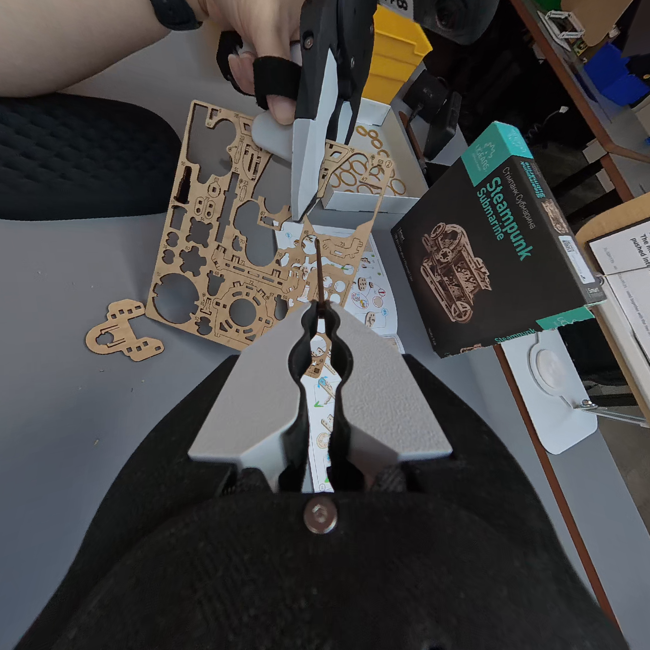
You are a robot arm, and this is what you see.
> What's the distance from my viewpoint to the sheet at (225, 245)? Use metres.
Close to 0.23 m.
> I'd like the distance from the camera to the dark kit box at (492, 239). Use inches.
The camera is 11 in from the dark kit box at (492, 239).
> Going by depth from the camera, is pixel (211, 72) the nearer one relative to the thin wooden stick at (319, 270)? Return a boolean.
False
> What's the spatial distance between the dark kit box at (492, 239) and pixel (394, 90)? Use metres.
~0.37 m
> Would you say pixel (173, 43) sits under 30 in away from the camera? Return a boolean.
True
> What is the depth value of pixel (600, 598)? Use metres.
I'd say 0.34 m.
